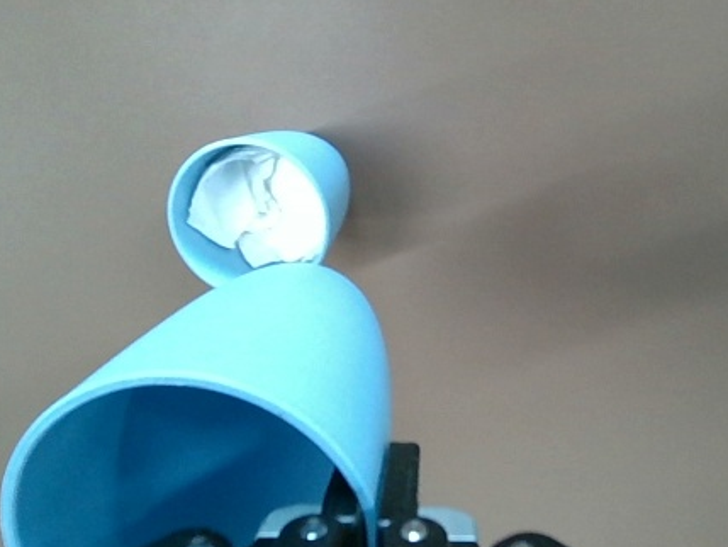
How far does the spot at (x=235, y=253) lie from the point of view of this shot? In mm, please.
356 millimetres
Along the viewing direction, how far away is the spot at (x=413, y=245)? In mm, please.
413 millimetres
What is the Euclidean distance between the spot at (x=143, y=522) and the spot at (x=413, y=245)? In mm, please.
269 millimetres
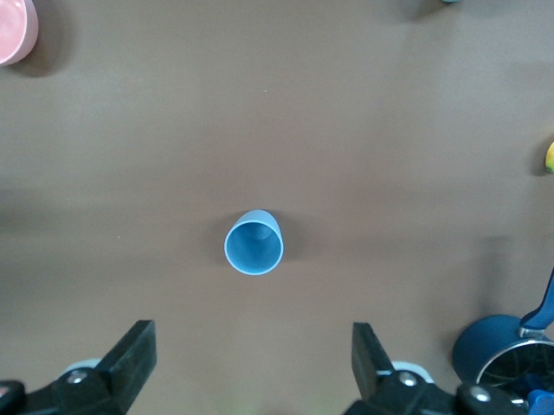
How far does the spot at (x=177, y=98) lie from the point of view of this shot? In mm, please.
499 millimetres
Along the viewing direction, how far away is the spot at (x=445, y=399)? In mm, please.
101 millimetres
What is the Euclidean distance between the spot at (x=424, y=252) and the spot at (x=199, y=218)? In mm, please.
377 millimetres
